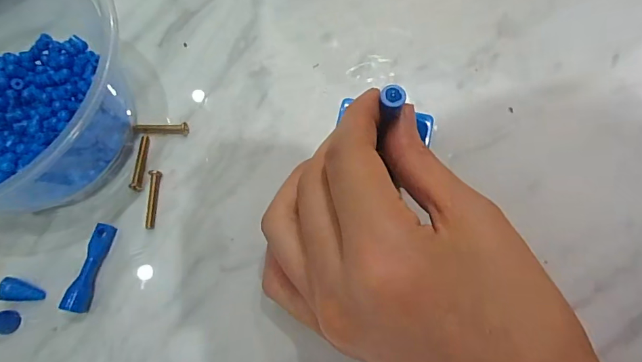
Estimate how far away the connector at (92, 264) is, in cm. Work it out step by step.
Edges: (112, 225), (71, 312)
True size ~ 4.1 cm
Size in the image = sqrt((112 - 71)**2 + (312 - 225)**2) = 96 px
Focal length ~ 420 px
Depth = focal length * true size / size in the image = 420 * 4.1 / 96 = 17.9 cm
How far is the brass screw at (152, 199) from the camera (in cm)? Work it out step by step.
Edges: (155, 170), (151, 229)
True size ~ 2.7 cm
Size in the image = sqrt((155 - 151)**2 + (229 - 170)**2) = 59 px
Depth = focal length * true size / size in the image = 420 * 2.7 / 59 = 19.2 cm
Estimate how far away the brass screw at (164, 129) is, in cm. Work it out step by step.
Edges: (133, 128), (189, 128)
True size ~ 2.7 cm
Size in the image = 189 - 133 = 56 px
Depth = focal length * true size / size in the image = 420 * 2.7 / 56 = 20.2 cm
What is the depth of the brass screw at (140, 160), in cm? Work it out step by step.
Edges: (148, 135), (134, 190)
True size ~ 2.7 cm
Size in the image = sqrt((148 - 134)**2 + (190 - 135)**2) = 57 px
Depth = focal length * true size / size in the image = 420 * 2.7 / 57 = 19.9 cm
